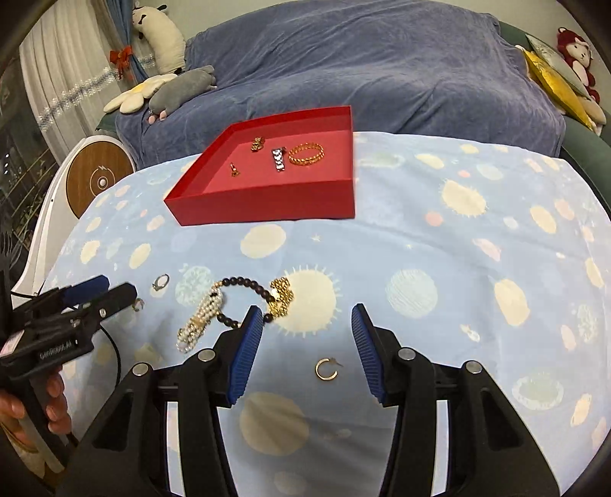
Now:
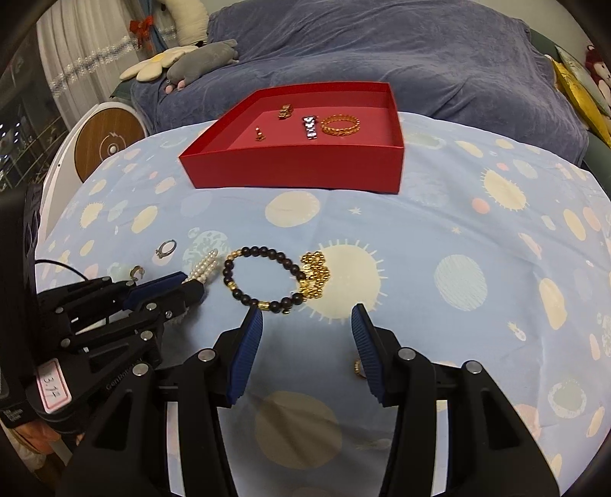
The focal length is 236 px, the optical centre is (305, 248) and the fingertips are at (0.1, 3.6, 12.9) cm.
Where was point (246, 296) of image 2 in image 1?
[228, 319]
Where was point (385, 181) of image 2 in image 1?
[342, 208]
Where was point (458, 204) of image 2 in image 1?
[412, 220]
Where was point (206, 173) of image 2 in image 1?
[189, 213]
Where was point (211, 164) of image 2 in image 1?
[192, 205]
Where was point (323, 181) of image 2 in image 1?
[289, 212]
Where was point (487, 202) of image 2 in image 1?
[441, 213]
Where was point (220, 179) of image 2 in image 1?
[202, 217]
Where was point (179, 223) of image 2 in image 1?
[170, 259]
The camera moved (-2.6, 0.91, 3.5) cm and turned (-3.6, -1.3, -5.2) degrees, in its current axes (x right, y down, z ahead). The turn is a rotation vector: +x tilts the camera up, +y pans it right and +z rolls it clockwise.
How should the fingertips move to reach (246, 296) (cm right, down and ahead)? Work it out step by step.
In image 1: (228, 319)
Lens distortion: too large to triangulate
Depth by eye ≈ 16.3 cm
Right of the camera ≈ -4.2 cm
Down from the camera ≈ 3.5 cm
From the fingertips = (right, down, depth) - fingertips = (-4.2, 3.5, 16.3) - (0.1, 3.6, 12.9) = (-4.3, -0.1, 3.4) cm
Between the fingers? no
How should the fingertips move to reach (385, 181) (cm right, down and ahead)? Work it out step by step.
In image 1: (342, 208)
Lens distortion: too large to triangulate
Depth by eye ≈ 19.7 cm
Right of the camera ≈ 7.1 cm
Down from the camera ≈ -6.0 cm
From the fingertips = (right, down, depth) - fingertips = (7.1, -6.0, 19.7) - (0.1, 3.6, 12.9) = (7.0, -9.6, 6.8) cm
Between the fingers? no
